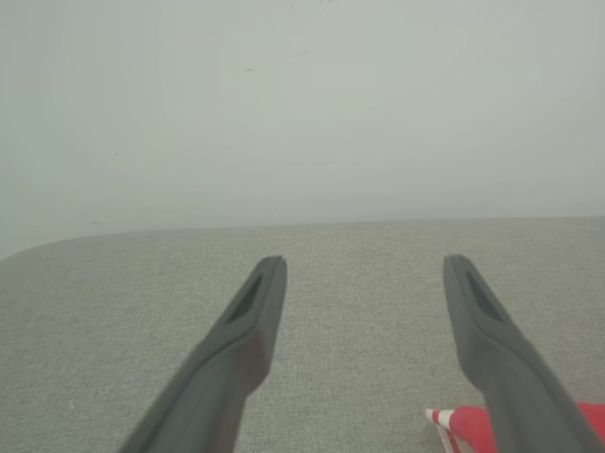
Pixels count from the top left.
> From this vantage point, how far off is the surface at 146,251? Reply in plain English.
I'd estimate 0.475 meters.
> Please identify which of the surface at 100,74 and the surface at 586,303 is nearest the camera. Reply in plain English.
Should be the surface at 586,303.
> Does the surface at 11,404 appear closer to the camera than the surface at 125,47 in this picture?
Yes.
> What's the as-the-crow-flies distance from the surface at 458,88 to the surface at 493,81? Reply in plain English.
It comes to 0.056 meters.
